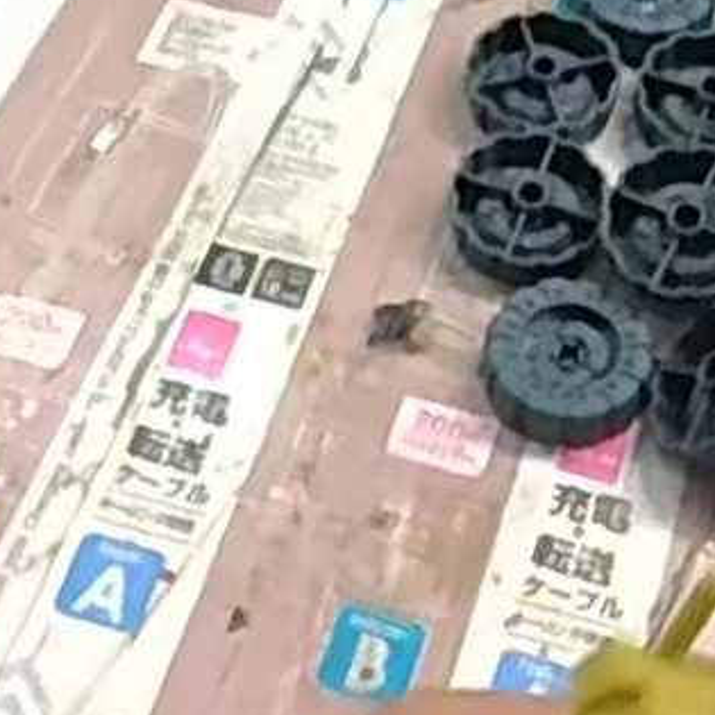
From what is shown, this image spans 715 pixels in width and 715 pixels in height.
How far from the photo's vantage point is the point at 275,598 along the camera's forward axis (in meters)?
0.36

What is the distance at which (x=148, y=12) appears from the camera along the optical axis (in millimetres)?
449

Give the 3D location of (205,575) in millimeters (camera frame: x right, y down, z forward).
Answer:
(-33, 48, 361)

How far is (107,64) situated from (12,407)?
106 millimetres

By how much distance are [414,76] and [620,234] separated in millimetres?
81

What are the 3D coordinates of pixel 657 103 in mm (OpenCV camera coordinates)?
(77, -65, 413)

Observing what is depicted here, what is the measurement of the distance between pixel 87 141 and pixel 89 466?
96mm

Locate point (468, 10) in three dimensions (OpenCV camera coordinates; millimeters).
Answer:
(30, -95, 444)

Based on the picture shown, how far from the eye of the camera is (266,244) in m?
0.41

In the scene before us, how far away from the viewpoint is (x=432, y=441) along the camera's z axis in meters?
0.38

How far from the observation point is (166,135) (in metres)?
0.42

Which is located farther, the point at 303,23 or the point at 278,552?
the point at 303,23

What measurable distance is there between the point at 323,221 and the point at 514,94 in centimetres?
5.9

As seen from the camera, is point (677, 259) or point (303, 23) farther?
point (303, 23)

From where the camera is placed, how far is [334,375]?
38.6 centimetres

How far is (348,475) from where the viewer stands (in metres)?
0.37

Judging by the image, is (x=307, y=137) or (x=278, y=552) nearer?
(x=278, y=552)

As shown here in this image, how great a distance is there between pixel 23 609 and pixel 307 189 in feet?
0.41

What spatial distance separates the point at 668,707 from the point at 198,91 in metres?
0.29

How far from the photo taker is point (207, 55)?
439 mm

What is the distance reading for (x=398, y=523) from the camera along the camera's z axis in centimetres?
36.6
